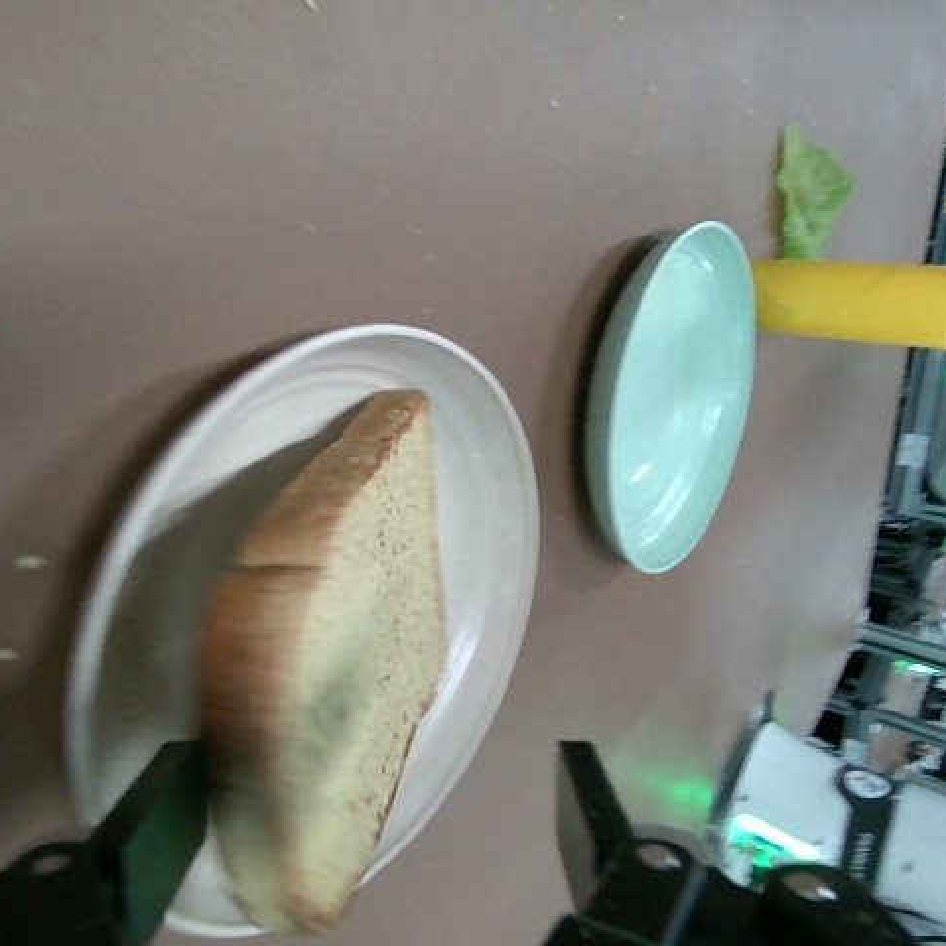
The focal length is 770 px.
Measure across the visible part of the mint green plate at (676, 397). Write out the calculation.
Physical size ≈ 19.3 cm
Edge pixels: (635, 565), (704, 222)
Apparent size = √((704 − 635)² + (565 − 222)²) = 350 px
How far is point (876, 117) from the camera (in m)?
0.755
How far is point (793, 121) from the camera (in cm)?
55.9
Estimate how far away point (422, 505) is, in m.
0.255
